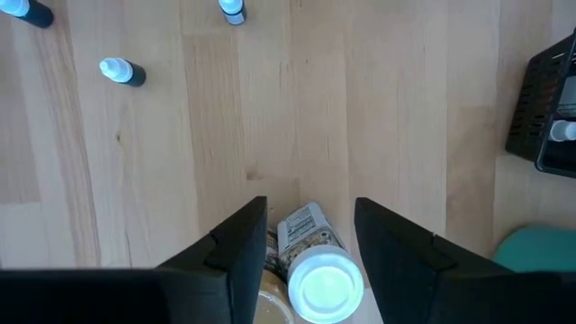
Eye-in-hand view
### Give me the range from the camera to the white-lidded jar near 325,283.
6.7 inches

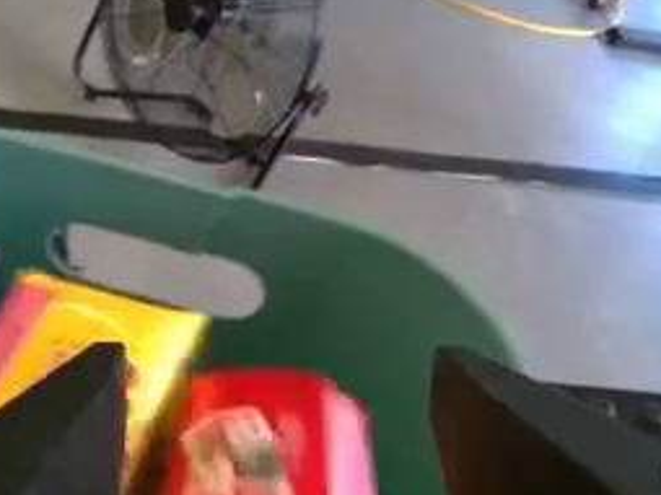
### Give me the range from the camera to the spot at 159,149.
67.8 inches

